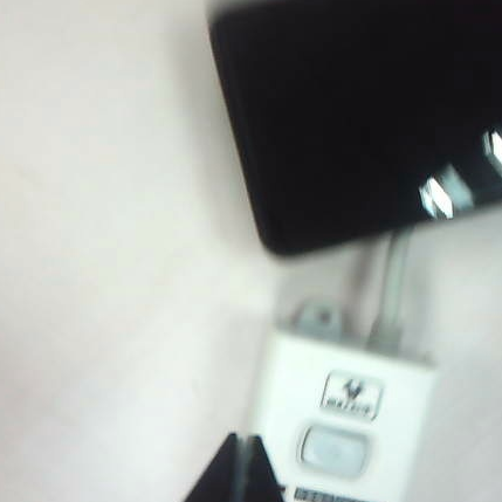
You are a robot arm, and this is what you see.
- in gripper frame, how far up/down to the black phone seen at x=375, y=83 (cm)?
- 3.9 centimetres up
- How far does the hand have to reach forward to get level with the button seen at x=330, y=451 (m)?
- 0.050 metres
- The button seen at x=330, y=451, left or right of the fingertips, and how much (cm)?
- 2.0 centimetres right
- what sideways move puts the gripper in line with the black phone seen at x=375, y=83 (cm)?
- 3.3 centimetres right
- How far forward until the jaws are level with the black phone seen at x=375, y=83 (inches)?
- 4.1 inches
